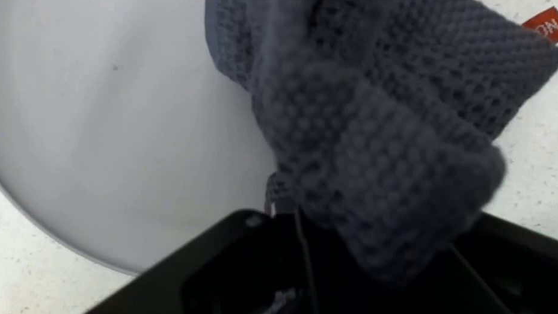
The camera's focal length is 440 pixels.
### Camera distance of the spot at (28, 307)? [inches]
12.2 inches

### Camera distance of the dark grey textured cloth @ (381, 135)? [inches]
4.0 inches

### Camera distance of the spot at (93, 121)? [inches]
10.1 inches

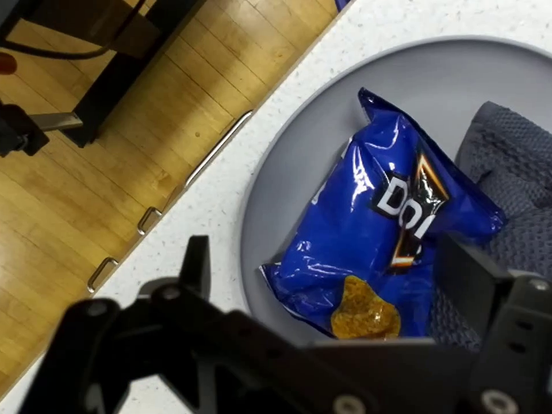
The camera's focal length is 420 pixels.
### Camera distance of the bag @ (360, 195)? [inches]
9.7 inches

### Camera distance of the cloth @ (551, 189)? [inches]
10.6 inches

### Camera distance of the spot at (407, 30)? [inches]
10.3 inches

